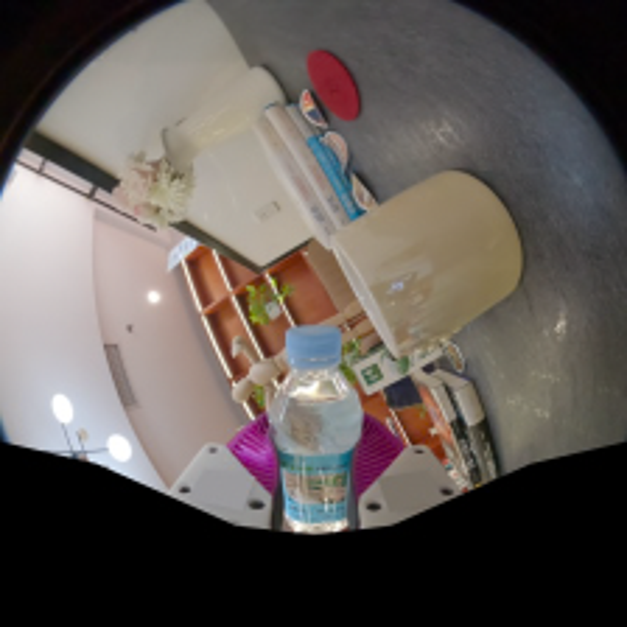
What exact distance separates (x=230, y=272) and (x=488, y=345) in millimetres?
2614

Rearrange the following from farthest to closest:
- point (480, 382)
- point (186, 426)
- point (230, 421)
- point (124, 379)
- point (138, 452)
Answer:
point (230, 421) → point (186, 426) → point (124, 379) → point (138, 452) → point (480, 382)

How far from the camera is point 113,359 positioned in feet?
4.189

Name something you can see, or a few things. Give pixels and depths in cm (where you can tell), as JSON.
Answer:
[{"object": "grey speckled tabletop", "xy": [519, 127]}, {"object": "blue label", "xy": [317, 485], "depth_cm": 9.8}, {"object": "pale cream rounded container", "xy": [426, 258], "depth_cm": 9.8}]

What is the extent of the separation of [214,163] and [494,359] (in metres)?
0.705

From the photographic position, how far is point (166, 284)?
90.24 inches

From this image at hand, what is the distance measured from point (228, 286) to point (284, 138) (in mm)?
2274

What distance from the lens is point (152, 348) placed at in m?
1.729

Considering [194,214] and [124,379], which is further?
[124,379]

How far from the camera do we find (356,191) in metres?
0.287

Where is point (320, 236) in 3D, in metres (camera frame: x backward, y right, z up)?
(-0.348, 0.008, 0.111)

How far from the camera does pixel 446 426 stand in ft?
0.972

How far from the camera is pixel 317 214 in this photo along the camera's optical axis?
1.063 feet

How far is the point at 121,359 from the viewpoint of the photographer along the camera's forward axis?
1358 millimetres

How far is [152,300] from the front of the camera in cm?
197.4

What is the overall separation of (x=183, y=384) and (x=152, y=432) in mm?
616

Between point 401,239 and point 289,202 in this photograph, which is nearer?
point 401,239

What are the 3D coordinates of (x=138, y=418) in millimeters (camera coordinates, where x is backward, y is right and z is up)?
(-1243, -1237, -745)
